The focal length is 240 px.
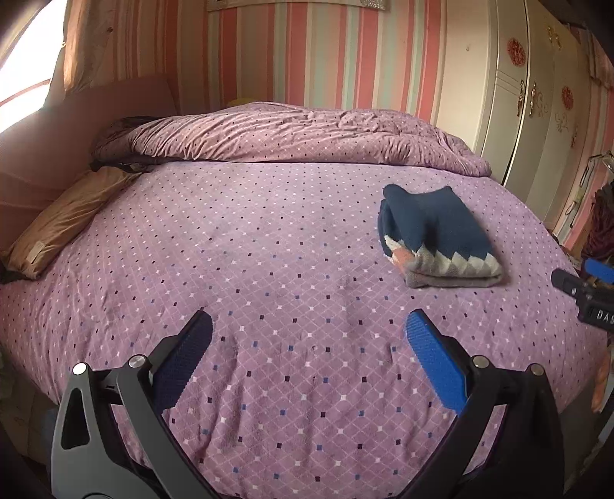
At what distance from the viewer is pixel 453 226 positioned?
0.448 metres

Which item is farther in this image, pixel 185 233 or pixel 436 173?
pixel 436 173

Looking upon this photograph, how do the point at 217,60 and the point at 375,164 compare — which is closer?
the point at 375,164

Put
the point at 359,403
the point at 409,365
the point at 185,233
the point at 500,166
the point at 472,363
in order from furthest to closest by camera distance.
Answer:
the point at 500,166, the point at 185,233, the point at 409,365, the point at 359,403, the point at 472,363

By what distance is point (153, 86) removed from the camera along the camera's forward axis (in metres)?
1.212

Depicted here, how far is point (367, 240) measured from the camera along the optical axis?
53.6cm

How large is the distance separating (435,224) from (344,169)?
0.497m

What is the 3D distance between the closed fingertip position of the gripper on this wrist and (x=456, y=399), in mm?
91

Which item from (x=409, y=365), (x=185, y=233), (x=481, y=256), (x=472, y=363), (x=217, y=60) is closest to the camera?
(x=472, y=363)

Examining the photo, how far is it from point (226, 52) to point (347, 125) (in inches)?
49.54

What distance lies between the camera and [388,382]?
0.278m

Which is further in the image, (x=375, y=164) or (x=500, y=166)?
(x=500, y=166)

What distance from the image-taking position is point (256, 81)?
146.6cm

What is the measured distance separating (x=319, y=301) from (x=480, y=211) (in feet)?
2.260

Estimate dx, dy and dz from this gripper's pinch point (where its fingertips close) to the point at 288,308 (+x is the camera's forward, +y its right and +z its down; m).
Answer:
(0.249, -0.029, 0.067)

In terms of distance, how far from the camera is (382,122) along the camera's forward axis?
1.022 m

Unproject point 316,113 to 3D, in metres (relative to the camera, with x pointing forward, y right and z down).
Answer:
(1.012, 0.044, -0.632)

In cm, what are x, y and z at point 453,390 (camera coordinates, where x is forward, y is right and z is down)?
(6.1, 5.3, 5.2)

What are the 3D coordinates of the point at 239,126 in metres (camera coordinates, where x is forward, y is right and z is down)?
(0.880, -0.281, -0.500)

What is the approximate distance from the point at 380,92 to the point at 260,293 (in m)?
1.797

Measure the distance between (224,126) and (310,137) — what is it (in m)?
0.369

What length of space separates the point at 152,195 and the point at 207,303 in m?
0.576

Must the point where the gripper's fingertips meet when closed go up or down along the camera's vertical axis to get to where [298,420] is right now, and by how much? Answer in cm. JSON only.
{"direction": "down", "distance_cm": 19.0}

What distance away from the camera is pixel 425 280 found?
40.8 centimetres

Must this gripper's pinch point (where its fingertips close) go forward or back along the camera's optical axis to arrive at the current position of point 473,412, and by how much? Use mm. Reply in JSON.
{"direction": "back", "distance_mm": 88}

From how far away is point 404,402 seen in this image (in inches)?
10.05

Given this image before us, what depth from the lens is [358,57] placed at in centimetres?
132.6
